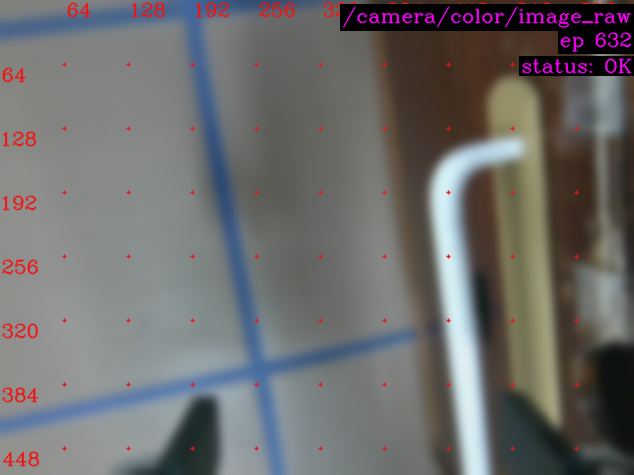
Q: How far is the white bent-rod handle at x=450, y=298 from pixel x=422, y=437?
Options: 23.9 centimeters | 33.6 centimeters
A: 23.9 centimeters
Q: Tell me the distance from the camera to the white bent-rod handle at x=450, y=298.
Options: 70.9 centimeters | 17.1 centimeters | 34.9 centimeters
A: 17.1 centimeters
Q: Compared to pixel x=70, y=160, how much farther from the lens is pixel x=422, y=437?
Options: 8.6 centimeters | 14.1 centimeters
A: 8.6 centimeters
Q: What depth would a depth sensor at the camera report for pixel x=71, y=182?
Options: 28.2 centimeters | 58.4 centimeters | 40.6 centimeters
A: 28.2 centimeters
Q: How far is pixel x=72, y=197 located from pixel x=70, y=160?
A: 2.2 centimeters
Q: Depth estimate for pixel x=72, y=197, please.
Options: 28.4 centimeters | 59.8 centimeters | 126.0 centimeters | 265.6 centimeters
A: 28.4 centimeters
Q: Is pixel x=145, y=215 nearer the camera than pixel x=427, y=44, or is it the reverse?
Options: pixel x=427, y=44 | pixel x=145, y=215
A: pixel x=427, y=44
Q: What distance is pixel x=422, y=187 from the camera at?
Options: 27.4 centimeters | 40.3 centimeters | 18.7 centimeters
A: 27.4 centimeters
